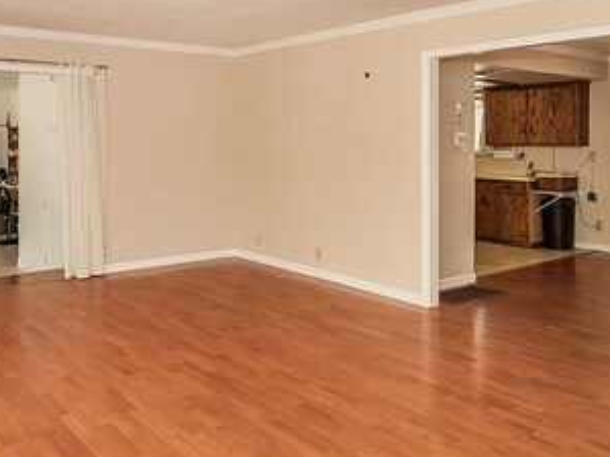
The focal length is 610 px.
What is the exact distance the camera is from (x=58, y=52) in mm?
5869

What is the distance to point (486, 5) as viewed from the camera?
5155mm

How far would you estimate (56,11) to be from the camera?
487cm

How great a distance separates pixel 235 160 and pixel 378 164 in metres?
2.20

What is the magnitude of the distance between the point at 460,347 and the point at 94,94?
166 inches

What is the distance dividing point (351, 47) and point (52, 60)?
3093 millimetres

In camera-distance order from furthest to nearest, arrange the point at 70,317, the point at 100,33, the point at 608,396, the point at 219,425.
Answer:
the point at 100,33 > the point at 70,317 > the point at 608,396 > the point at 219,425

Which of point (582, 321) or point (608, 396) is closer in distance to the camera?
point (608, 396)

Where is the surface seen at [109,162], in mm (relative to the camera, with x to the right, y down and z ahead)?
(-2166, -724, 6448)

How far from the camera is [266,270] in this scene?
7.18 meters

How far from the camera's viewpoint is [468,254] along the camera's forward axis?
694cm

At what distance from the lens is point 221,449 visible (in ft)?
10.1

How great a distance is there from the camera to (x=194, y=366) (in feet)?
13.5

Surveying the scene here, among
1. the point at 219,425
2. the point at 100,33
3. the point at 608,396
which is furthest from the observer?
the point at 100,33

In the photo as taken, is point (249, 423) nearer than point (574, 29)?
Yes

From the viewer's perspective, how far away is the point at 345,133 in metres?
6.42

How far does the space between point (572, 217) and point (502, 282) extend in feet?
9.45

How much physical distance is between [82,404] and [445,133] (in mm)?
4522

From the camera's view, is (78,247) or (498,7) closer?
(498,7)

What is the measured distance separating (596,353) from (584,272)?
10.4 feet

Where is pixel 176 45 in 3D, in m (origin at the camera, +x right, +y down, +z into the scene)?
(-1.52, -2.16, 6.88)

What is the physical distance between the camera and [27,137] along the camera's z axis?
698 cm

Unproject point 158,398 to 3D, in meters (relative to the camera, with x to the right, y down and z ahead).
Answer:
(-0.87, 0.98, 3.58)
